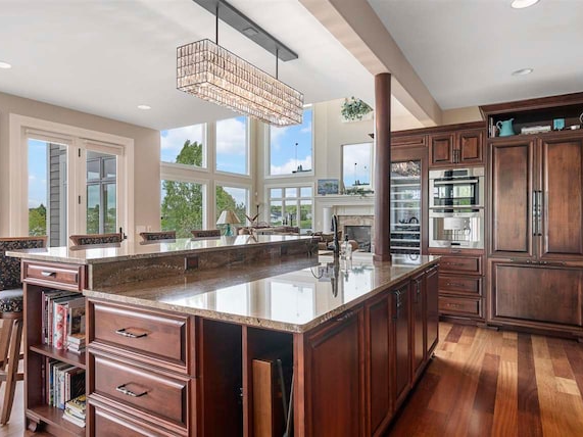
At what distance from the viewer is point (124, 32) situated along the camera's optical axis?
9.39 ft

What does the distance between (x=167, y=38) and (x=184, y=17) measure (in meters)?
0.39

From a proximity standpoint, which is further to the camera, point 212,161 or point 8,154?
point 212,161

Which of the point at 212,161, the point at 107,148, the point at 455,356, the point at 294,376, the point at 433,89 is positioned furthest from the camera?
the point at 212,161

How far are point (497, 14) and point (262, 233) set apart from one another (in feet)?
18.8

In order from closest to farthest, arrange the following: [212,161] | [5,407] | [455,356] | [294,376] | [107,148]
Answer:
[294,376] < [5,407] < [455,356] < [107,148] < [212,161]

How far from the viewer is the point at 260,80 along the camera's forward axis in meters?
3.22

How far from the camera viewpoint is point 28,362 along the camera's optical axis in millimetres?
2071

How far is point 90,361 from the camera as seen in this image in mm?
1691

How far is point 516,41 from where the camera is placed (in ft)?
10.0

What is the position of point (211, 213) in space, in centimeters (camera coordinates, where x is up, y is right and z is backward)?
(12, -204, -950)

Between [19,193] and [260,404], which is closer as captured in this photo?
[260,404]

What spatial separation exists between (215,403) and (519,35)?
131 inches

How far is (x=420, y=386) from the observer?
2.78 m

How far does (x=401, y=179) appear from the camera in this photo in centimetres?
487

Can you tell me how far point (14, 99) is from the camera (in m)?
4.30

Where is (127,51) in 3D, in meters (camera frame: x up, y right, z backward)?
(1.44, -1.42, -3.19)

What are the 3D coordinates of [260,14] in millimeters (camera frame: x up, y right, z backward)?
(1413, -214, -2593)

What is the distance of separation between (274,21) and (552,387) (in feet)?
11.0

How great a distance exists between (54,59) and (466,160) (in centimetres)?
437

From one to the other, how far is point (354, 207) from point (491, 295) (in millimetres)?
5910

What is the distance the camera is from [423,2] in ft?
8.20

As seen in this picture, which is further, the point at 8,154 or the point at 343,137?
the point at 343,137
